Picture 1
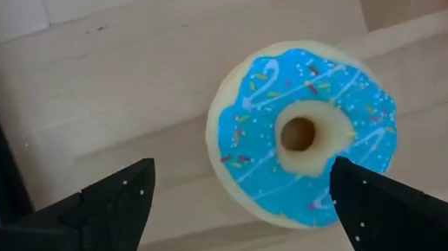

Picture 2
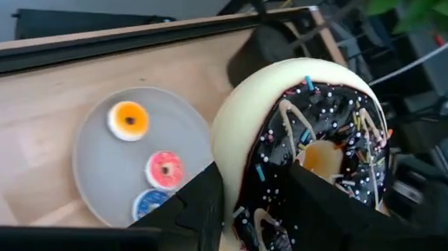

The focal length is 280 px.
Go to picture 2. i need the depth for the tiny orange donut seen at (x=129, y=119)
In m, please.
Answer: 0.330 m.
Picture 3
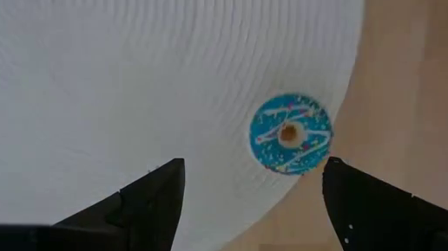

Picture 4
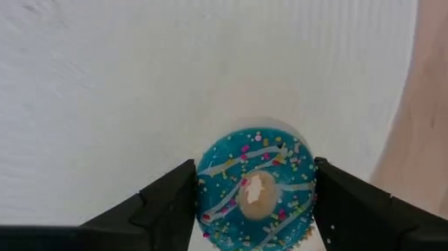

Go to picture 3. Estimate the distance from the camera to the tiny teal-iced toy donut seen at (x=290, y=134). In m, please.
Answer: Roughly 0.158 m.
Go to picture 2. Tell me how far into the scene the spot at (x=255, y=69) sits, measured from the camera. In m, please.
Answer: Roughly 0.428 m from the viewpoint.
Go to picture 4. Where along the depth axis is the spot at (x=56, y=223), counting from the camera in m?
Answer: Approximately 0.134 m.
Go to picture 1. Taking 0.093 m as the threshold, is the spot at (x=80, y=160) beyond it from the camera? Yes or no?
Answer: Yes.
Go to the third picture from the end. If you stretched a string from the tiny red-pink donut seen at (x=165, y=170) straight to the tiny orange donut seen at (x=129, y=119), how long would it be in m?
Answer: Best guess: 0.074 m.
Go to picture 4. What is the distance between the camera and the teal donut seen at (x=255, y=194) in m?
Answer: The camera is 0.088 m from the teal donut seen at (x=255, y=194).
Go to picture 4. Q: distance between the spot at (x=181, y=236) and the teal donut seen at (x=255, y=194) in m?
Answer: approx 0.026 m
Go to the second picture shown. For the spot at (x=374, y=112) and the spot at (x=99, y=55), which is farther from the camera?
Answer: The farther one is the spot at (x=99, y=55).
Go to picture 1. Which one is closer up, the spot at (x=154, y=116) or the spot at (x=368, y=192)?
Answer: It's the spot at (x=368, y=192).
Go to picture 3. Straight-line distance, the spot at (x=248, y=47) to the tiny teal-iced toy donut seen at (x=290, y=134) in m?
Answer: Straight line: 0.057 m.
